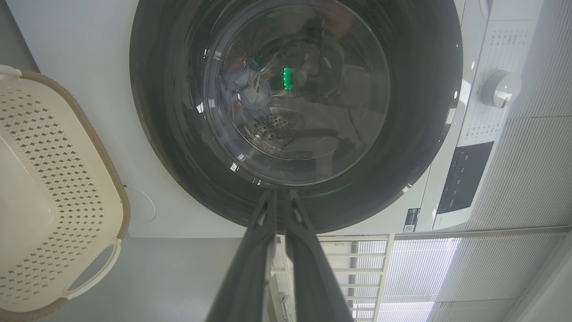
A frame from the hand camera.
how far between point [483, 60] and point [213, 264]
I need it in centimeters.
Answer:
116.6cm
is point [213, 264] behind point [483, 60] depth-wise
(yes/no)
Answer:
yes
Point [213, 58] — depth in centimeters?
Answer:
33.2cm
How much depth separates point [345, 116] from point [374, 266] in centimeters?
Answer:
113.9cm
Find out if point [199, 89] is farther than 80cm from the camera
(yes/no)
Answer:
no
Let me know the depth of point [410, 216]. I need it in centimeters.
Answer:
46.6cm
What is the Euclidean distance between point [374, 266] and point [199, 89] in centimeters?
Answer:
161.8cm
